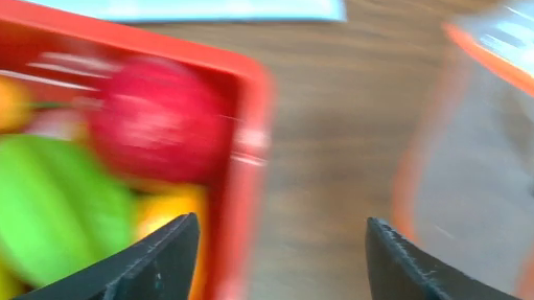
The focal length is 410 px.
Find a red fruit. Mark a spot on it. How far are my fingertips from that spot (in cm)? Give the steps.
Where the fingertips would meet: at (280, 228), depth ≈ 14.8 cm
Red fruit: at (161, 123), depth ≈ 20.1 cm
Ahead = object depth - fingertip depth = 20.1 - 14.8 = 5.3 cm
Right of the fingertips ≈ -6.2 cm
Down from the fingertips ≈ -4.3 cm
Straight-line distance = √(ahead² + right² + down²) = √(5.3² + (-6.2)² + (-4.3)²) = 9.2 cm
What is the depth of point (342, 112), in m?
0.349
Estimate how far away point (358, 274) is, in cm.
33.9
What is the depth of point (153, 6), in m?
0.295
